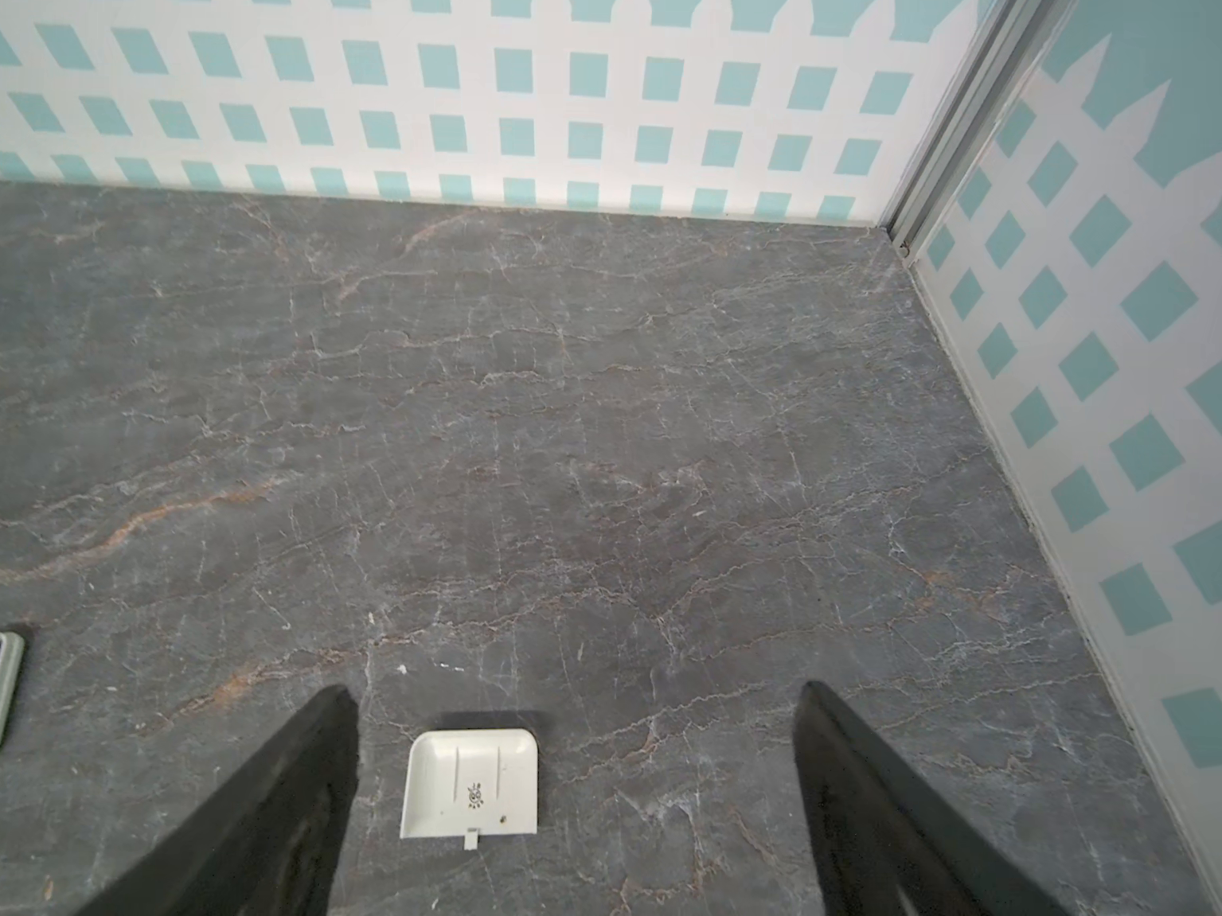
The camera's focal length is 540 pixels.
The range from the camera to the white cover is 22.6cm.
The real width of the white cover is roughly 5.6cm.
